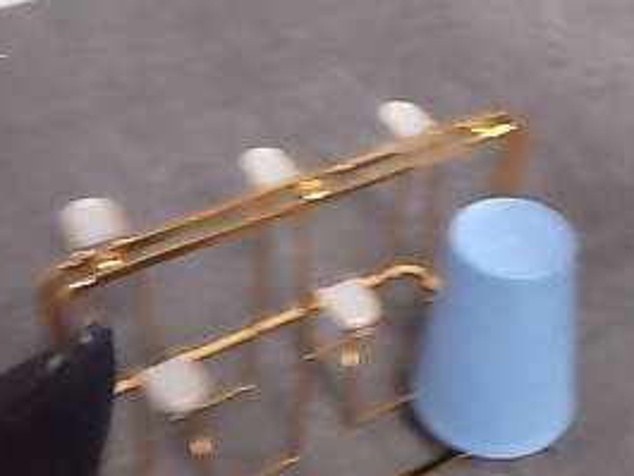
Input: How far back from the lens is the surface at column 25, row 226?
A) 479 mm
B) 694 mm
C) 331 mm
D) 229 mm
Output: B) 694 mm
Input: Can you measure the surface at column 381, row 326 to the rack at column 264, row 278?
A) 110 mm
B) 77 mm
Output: B) 77 mm
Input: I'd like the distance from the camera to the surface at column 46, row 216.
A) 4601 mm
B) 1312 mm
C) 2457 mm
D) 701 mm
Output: D) 701 mm
